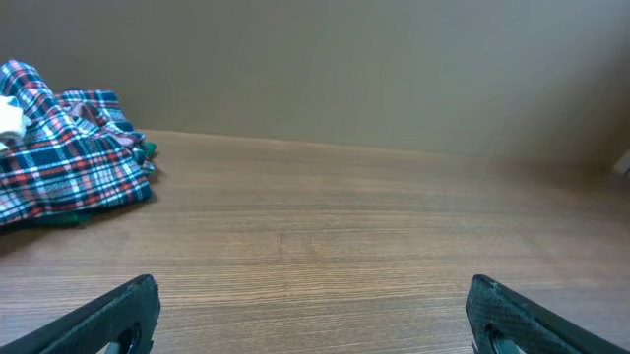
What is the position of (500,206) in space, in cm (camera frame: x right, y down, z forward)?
(32.4, 4.8, 55.9)

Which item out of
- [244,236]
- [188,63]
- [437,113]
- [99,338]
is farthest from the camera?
[437,113]

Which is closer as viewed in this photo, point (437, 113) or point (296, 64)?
point (296, 64)

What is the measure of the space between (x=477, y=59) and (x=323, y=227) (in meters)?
0.458

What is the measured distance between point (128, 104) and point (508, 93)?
0.731m

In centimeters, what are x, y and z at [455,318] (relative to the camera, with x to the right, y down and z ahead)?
(14.3, 14.4, 32.7)

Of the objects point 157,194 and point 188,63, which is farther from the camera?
point 188,63

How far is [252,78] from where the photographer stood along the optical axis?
1.801 feet

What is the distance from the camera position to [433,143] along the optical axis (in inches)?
27.53

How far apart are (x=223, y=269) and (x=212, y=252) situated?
0.030 meters

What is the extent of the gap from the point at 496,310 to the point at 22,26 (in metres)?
0.644

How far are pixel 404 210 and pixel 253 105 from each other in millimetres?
319

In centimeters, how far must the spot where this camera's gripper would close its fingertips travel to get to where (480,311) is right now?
4.7

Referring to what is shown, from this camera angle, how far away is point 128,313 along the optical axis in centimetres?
8.0

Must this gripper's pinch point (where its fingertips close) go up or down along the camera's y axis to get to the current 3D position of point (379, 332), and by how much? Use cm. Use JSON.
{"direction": "down", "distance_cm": 11.0}

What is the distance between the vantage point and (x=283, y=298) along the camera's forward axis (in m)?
0.311

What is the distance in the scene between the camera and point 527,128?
72.6 centimetres

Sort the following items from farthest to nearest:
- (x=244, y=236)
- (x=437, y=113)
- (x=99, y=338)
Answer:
1. (x=437, y=113)
2. (x=244, y=236)
3. (x=99, y=338)

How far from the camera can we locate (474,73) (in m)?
0.621

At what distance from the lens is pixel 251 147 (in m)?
0.584

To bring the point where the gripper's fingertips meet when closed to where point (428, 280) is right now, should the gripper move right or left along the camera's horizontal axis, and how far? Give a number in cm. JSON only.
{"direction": "right", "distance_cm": 13.1}

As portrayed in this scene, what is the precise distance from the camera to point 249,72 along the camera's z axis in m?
0.543

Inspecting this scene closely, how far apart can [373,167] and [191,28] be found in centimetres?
38.3

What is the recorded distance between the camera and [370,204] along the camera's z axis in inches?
19.26

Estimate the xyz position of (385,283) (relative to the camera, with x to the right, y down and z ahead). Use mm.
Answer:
(76, 116, 352)

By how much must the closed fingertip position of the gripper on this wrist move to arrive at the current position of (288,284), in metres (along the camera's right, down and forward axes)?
(-0.027, 0.075, 0.231)
